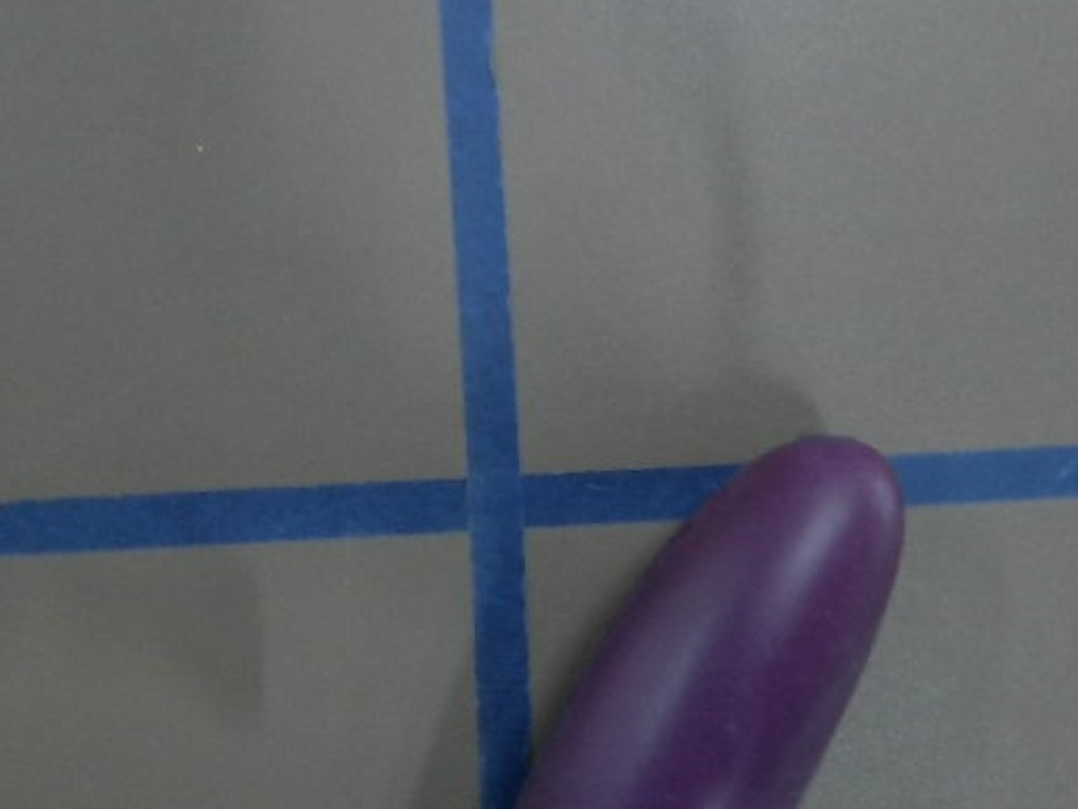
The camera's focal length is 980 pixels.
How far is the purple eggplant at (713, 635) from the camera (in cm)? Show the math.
True size ~ 3.9 cm
Edges: (624, 597), (851, 695)
Apparent size = sqrt((851 - 624)**2 + (695 - 597)**2) = 247 px
Depth = focal length * true size / apparent size = 980 * 3.9 / 247 = 15.5 cm
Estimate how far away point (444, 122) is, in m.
0.184
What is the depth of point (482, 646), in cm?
18.2
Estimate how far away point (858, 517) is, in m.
0.159
